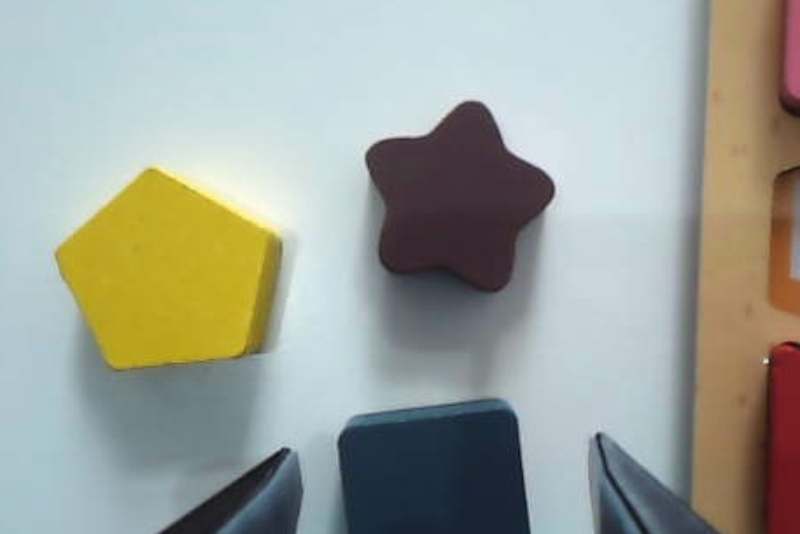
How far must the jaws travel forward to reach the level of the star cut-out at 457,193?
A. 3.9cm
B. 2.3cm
B
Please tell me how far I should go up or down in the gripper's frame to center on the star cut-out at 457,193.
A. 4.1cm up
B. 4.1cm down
A
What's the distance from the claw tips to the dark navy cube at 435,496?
0.8cm
